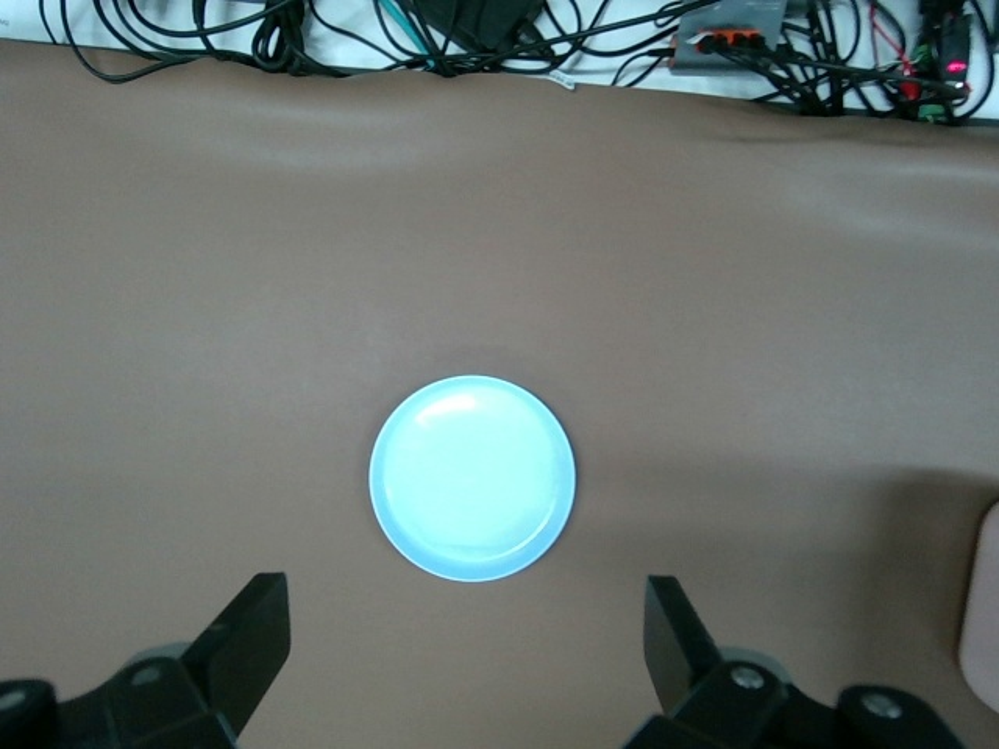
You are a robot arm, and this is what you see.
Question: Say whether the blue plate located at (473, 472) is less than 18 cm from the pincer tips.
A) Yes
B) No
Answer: B

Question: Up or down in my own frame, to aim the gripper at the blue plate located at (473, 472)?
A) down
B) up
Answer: A

